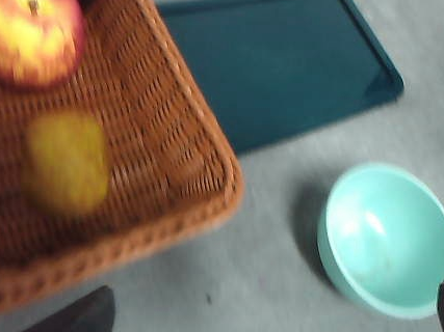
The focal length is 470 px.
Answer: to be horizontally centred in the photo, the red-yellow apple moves right.
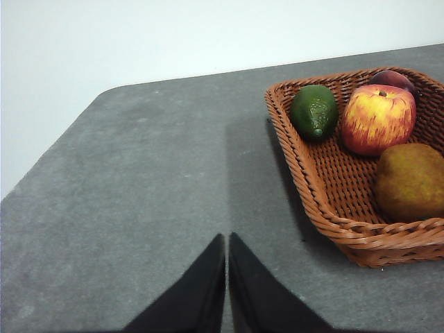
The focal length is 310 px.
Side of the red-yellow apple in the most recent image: right.
